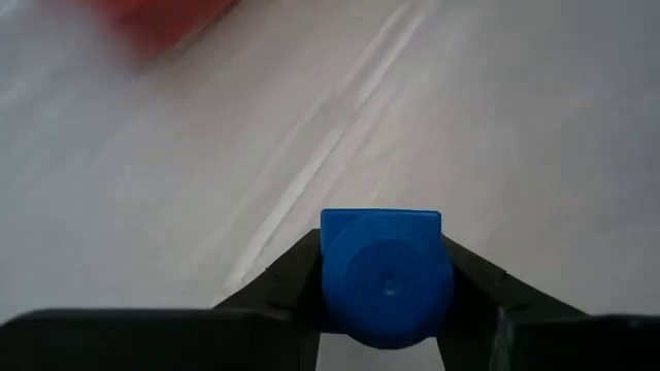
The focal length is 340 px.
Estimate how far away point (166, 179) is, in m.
0.165
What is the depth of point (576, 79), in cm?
20.3
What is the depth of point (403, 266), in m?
0.068
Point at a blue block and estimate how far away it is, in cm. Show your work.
Pixel: (384, 277)
Edges: (387, 209), (387, 348)
Span in the image = 348 - 209 = 139 px
Physical span ≈ 2.9 cm
Depth = focal length · physical span / span in the image = 340 · 2.9 / 139 = 7.1 cm
